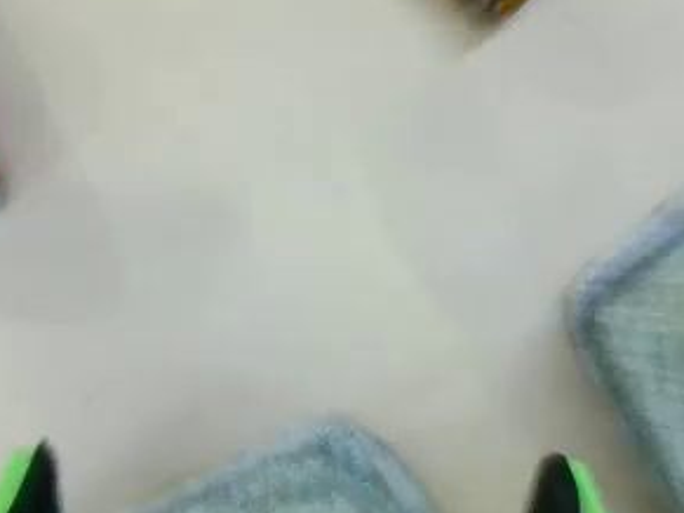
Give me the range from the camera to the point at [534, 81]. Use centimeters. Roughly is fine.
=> 28 cm
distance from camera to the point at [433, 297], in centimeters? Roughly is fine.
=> 28 cm
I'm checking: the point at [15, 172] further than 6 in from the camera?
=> Yes
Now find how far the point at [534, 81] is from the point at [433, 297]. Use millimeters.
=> 80 mm
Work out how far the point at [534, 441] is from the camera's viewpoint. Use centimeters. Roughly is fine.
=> 27 cm
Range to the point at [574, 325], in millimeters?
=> 268 mm
